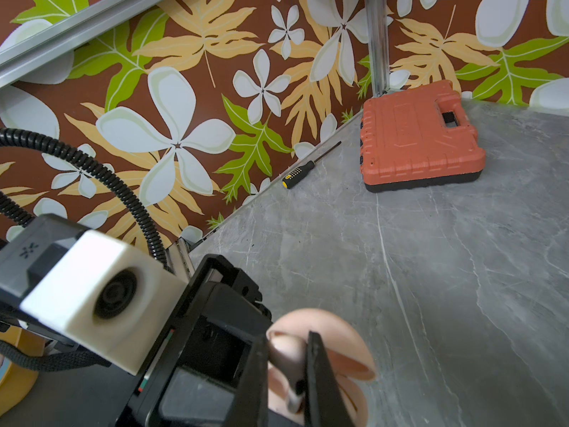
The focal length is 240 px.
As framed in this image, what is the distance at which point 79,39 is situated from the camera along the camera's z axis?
1.135 feet

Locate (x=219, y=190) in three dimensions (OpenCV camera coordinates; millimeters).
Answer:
(-169, -56, 622)

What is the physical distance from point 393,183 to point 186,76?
1.463 feet

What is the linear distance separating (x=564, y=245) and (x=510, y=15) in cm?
41.0

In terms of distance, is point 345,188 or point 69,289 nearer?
point 69,289

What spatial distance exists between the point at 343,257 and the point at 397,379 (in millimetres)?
177

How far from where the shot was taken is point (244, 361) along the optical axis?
0.15 metres

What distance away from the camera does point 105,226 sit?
507 mm

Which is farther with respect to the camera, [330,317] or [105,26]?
[105,26]

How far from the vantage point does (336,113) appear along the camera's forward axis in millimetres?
726

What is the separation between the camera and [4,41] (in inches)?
12.80

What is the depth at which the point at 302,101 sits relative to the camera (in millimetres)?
642

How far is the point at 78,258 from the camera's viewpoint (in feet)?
0.27

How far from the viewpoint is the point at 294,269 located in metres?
0.44

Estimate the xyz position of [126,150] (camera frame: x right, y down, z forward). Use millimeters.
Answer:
(-313, -116, 467)

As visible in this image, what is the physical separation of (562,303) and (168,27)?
680mm

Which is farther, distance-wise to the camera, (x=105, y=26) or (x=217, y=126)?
(x=217, y=126)
